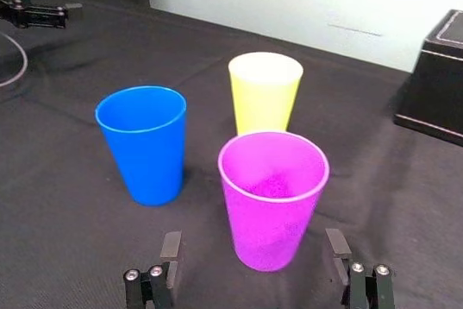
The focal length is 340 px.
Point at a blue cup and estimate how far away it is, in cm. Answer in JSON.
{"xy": [144, 144], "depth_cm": 22.7}
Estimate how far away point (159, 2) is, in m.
1.040
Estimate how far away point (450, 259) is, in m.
0.243
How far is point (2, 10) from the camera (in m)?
0.379
